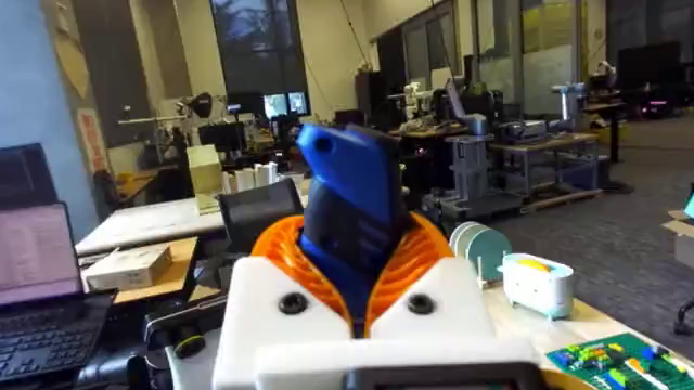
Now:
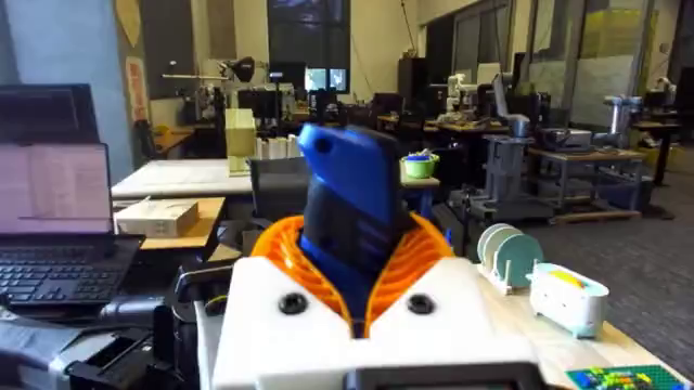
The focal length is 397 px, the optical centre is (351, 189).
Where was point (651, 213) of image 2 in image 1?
[612, 190]
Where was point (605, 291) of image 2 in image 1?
[569, 272]
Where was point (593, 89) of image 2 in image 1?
[541, 80]
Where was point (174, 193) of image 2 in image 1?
[144, 240]
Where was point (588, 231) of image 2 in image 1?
[558, 215]
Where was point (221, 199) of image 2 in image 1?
[194, 239]
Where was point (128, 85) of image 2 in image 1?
[83, 137]
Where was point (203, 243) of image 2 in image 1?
[180, 286]
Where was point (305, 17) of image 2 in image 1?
[257, 46]
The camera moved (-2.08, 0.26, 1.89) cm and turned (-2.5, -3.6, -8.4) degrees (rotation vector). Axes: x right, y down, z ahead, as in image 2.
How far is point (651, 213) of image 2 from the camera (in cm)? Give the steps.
Same point in image 1: (612, 190)
Lens distortion: small
With the camera's turn undone = (612, 190) rotated by (2.5, 3.6, 8.4) degrees = (647, 214)
Disparity in x = 647 − 651 = -4 px, too small to triangulate
Depth ≈ 423.1 cm
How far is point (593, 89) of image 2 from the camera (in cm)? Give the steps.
Same point in image 1: (541, 80)
Lens distortion: small
With the camera's turn undone = (541, 80) rotated by (2.5, 3.6, 8.4) degrees = (591, 89)
Disparity in x = 591 − 593 = -2 px, too small to triangulate
Depth ≈ 440.3 cm
